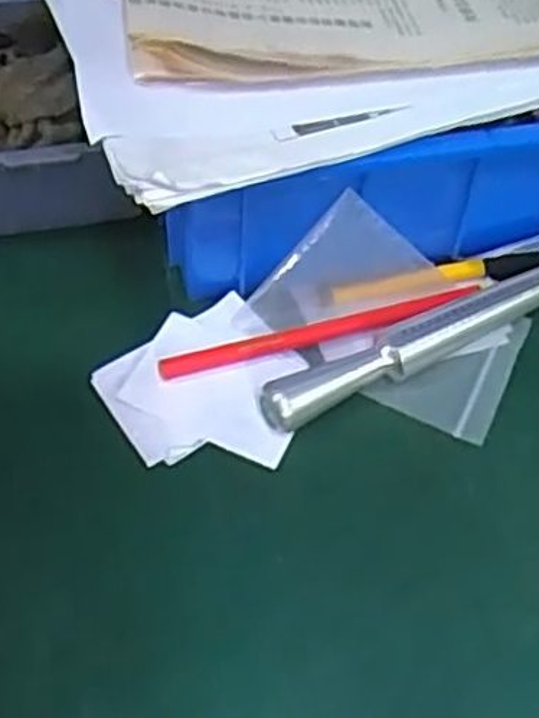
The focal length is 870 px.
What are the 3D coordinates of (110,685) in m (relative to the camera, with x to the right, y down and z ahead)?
(-0.053, 0.108, 0.312)

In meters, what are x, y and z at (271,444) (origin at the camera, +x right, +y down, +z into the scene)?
(0.001, 0.035, 0.370)

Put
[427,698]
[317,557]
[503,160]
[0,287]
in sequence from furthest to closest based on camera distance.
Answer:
[0,287] > [503,160] > [317,557] > [427,698]

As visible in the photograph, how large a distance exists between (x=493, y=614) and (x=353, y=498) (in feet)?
0.224

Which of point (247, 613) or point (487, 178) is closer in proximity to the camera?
point (247, 613)

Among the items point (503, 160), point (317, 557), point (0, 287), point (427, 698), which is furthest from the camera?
point (0, 287)

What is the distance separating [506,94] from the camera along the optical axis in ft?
1.221

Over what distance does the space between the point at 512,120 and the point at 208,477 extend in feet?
0.670

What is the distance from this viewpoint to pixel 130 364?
390 mm

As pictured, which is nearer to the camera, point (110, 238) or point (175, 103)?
point (175, 103)

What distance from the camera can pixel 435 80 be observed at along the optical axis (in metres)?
0.372

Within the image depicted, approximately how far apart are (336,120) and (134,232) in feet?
0.425

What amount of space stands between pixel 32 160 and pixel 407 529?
0.231 metres

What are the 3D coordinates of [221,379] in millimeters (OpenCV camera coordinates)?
(-21, 9, 387)

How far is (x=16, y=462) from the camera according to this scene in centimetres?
36.0

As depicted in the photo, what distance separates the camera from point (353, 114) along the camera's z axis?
367 mm

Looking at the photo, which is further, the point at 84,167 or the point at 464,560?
the point at 84,167

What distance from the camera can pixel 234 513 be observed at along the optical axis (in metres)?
0.354

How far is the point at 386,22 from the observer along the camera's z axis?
39.0 cm

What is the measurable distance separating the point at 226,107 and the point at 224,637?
211mm

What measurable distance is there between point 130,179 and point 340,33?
0.128 metres

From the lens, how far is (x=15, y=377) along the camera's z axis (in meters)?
0.388

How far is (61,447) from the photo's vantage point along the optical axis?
36.7 centimetres
